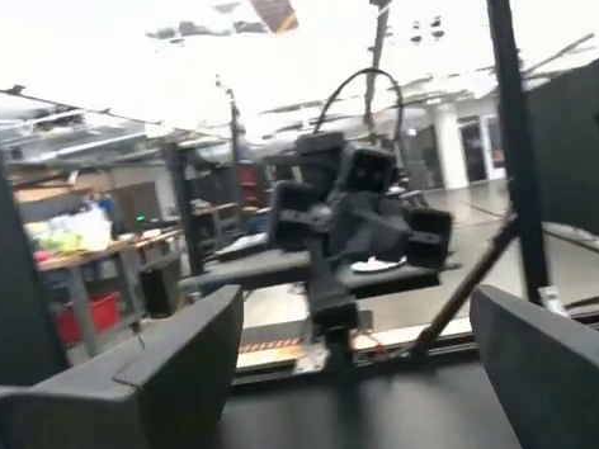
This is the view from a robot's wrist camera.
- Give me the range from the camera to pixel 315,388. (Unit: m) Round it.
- 0.71 m.
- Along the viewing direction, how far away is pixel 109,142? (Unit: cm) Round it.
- 508 cm.
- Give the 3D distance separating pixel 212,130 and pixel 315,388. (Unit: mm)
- 4784 mm.
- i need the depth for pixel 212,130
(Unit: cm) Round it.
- 514 cm.
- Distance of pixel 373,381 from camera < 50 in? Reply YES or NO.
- YES.
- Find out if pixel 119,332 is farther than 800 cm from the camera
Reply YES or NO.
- NO.
